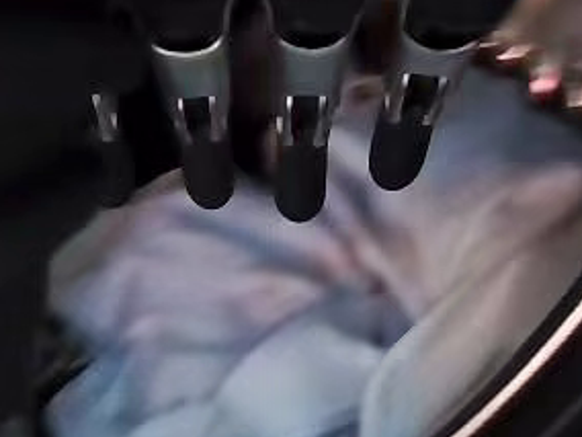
From the lens, the surface at (68,204) is about 2.4 inches away.
Between the surface at (50,136) and the surface at (560,128), the one closer to the camera is the surface at (50,136).
From where the picture was taken, the surface at (333,40) is about 4.8 inches away.
The surface at (76,202) lies at roughly 2.4 inches from the camera.
The distance between the lens and the surface at (134,48) is 2.6 inches.
The camera depth at the surface at (35,261) is 2.4 inches.
